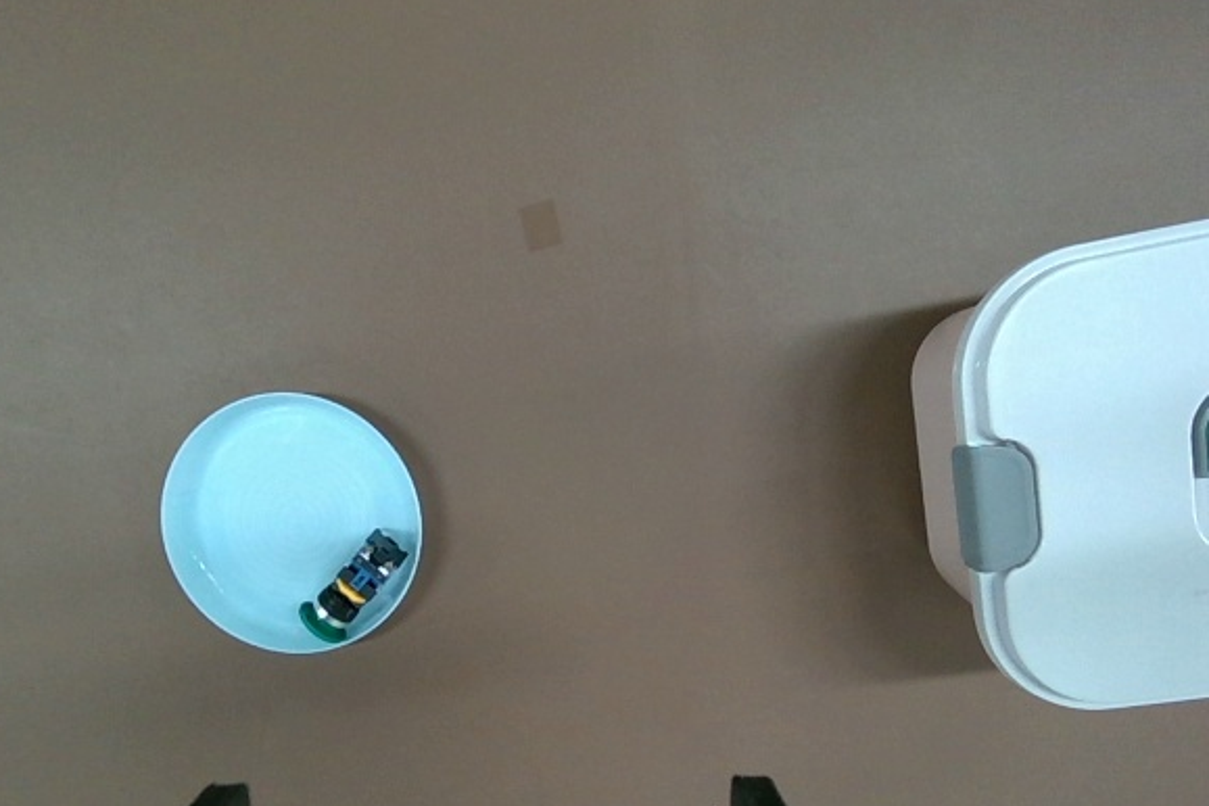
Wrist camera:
> If someone blew on the blue plate at pixel (251, 502) from the side facing the middle of the photo, which way would it drift in the image, right or left?
left
> Turned upside down by a half turn, would the image show the blue plate at pixel (251, 502) in its left half?
no
